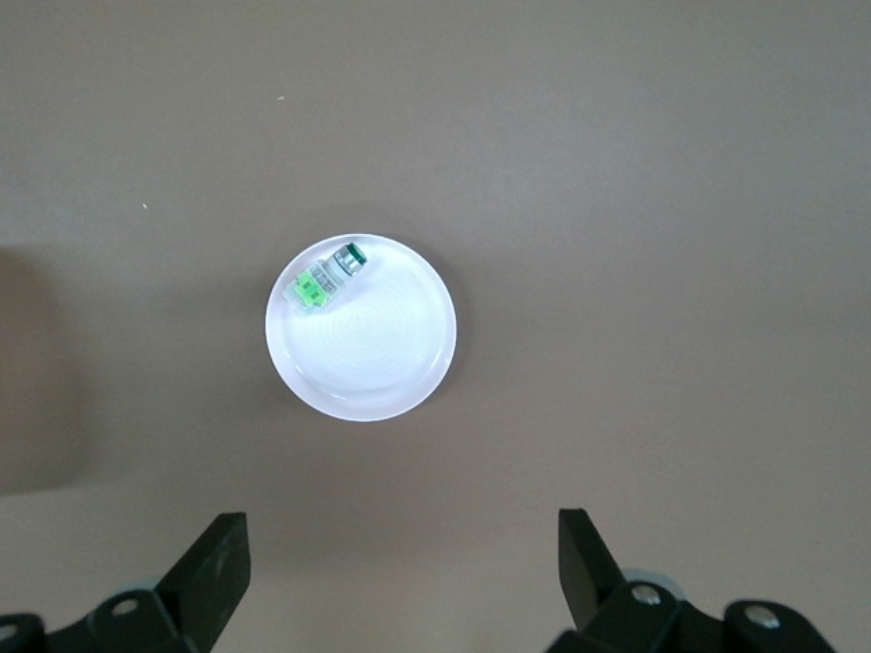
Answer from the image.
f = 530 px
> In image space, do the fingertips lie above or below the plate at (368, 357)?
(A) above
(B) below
B
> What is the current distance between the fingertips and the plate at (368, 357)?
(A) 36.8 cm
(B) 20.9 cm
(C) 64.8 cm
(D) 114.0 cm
A
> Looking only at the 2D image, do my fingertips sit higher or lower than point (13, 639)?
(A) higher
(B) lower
A
